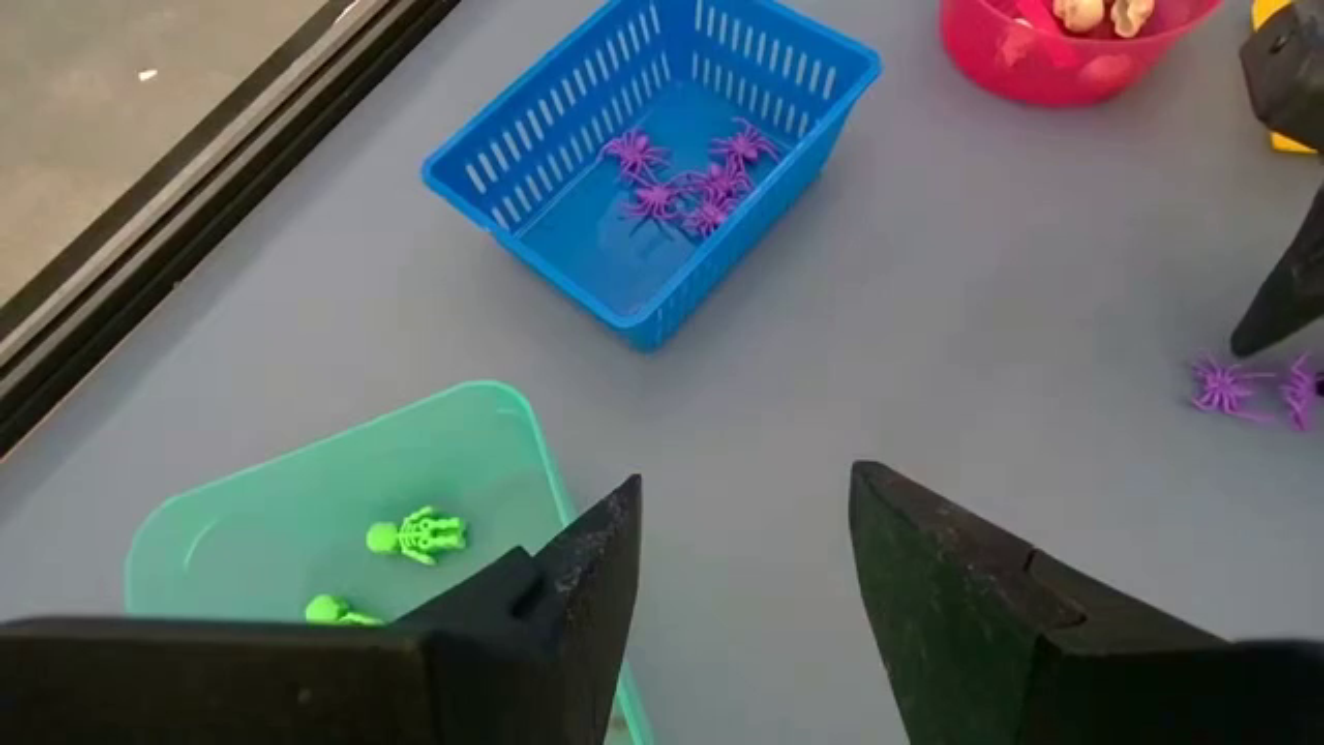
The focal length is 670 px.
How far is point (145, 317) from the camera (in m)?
0.307
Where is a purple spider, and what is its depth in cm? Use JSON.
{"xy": [747, 145], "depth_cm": 31.0}
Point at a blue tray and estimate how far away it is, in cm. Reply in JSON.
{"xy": [677, 65], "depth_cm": 32.2}
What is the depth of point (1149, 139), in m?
0.301
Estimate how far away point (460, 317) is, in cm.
29.4
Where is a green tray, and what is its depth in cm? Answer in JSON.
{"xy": [251, 545], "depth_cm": 22.8}
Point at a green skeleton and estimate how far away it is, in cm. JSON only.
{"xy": [429, 534], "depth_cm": 24.2}
